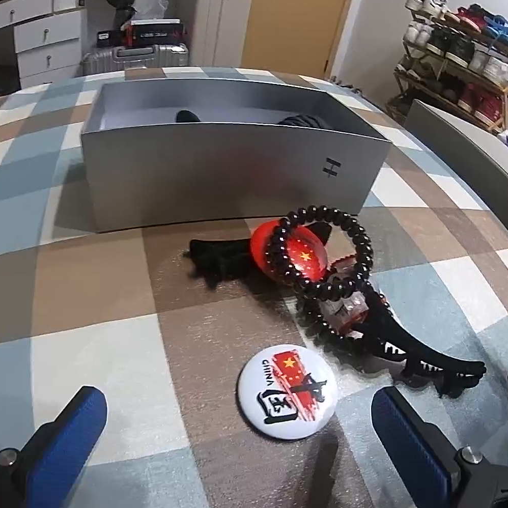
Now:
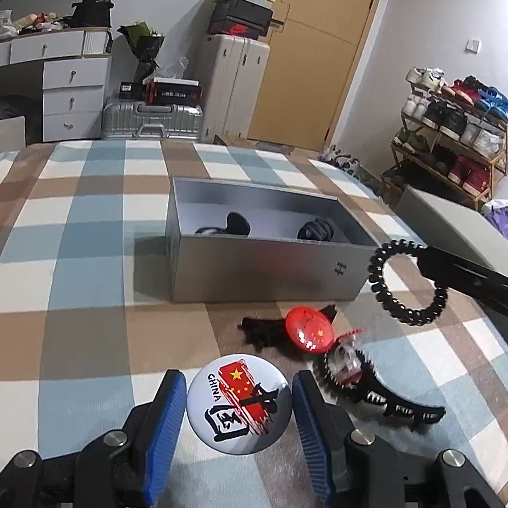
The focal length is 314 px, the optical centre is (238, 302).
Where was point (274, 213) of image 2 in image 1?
[241, 111]
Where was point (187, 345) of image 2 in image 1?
[109, 288]
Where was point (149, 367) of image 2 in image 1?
[55, 326]
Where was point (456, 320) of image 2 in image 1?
[488, 248]
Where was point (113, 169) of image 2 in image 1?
[64, 103]
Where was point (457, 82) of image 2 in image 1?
[461, 9]
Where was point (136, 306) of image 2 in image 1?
[53, 244]
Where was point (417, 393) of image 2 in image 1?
[449, 344]
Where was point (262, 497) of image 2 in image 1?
out of view
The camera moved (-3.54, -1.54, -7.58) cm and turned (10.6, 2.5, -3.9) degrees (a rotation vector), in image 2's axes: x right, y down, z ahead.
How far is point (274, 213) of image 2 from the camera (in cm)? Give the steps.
Match in image 1: (241, 111)
Lens distortion: too large to triangulate
Depth by eye ≈ 32.0 cm
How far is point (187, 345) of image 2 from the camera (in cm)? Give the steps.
Match in image 1: (109, 288)
Lens distortion: too large to triangulate
Depth by eye ≈ 22.0 cm
